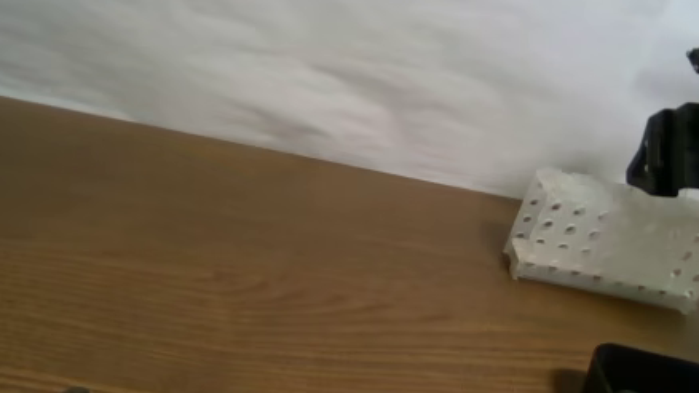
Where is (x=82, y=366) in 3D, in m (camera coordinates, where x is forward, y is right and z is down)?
(0.300, -0.159, 0.101)

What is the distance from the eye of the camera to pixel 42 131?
0.562 m

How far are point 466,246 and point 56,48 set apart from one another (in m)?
0.510

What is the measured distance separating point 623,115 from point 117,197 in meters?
0.552

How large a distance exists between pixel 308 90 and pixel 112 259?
304 mm

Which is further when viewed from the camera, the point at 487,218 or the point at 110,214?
the point at 487,218

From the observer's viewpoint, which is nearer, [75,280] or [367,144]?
[75,280]

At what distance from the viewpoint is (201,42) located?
58.6 centimetres

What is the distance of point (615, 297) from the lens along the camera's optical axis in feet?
1.603

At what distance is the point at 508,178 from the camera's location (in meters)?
0.643

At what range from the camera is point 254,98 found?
613mm

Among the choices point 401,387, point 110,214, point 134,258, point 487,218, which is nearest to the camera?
point 401,387

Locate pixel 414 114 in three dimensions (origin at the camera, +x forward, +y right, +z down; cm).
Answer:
(61.3, 7.5, -9.5)

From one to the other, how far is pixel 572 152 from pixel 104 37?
0.558 metres

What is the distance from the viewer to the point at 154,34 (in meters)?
0.585

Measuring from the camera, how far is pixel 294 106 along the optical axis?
0.615m

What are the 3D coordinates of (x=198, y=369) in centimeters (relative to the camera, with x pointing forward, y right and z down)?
(31.6, -9.4, 10.8)

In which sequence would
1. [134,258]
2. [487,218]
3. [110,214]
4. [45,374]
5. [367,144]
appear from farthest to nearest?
[367,144] > [487,218] > [110,214] > [134,258] > [45,374]

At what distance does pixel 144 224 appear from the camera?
44.4cm

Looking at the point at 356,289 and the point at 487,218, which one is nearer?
the point at 356,289

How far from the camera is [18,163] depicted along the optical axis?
0.493m

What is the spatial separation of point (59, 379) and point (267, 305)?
0.468 feet

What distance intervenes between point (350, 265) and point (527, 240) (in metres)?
0.166
